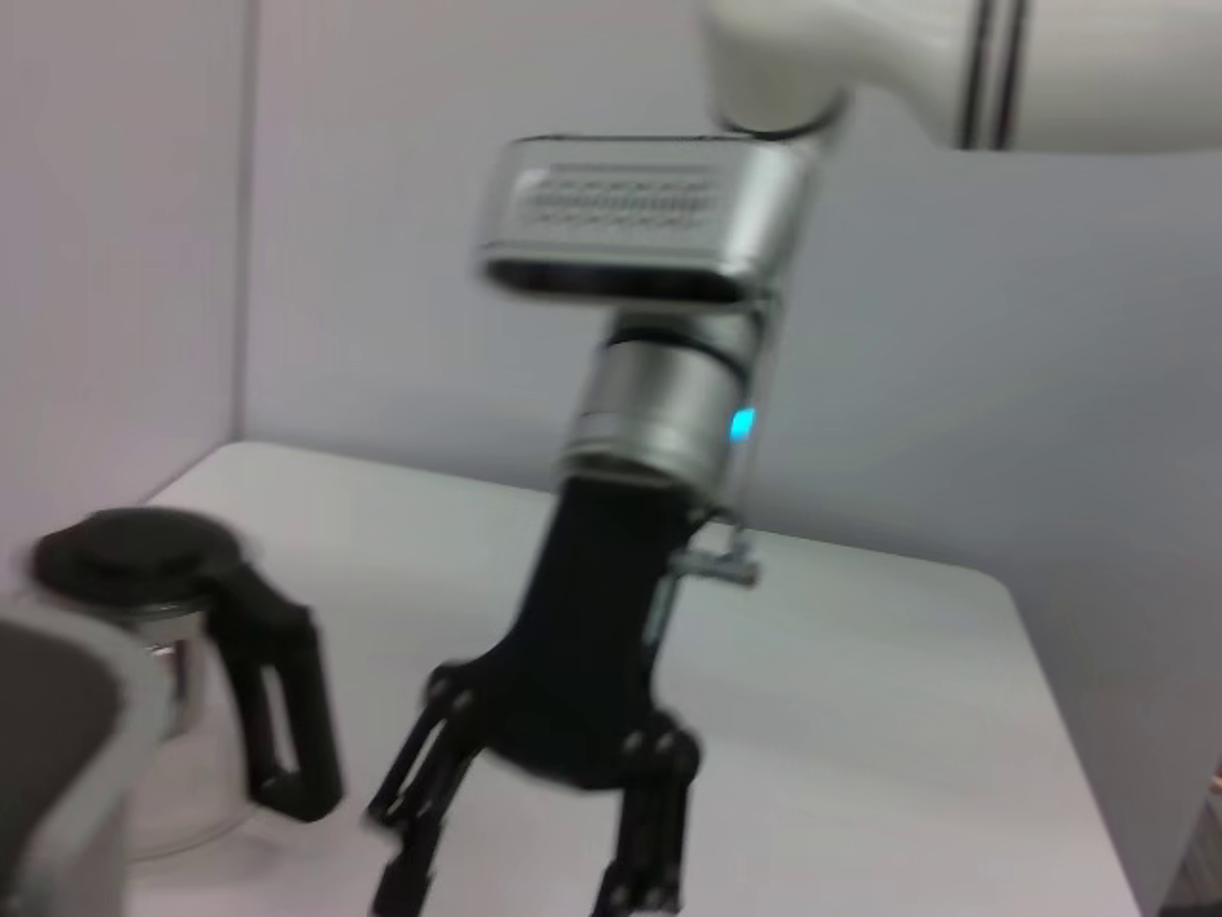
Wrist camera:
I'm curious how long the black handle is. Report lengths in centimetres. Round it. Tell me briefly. It measures roughly 11 cm.
